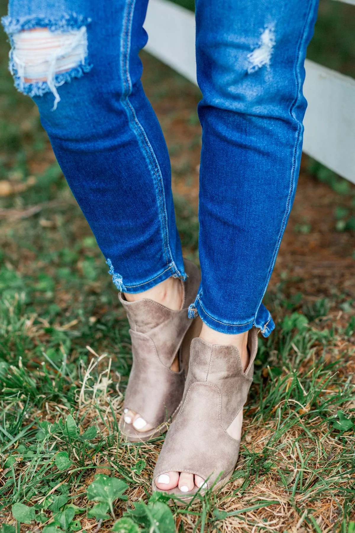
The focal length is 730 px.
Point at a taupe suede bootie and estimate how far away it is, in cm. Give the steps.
Pixel: (159, 357)
Edges: (140, 441), (185, 260)
Apparent size = sqrt((185 - 140)**2 + (441 - 260)**2) = 187 px
Actual size ~ 24.0 cm
Depth = focal length * actual size / apparent size = 730 * 24.0 / 187 = 93.7 cm
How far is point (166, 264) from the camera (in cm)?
90.5
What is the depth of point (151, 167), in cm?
82.8
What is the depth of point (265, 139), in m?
0.77
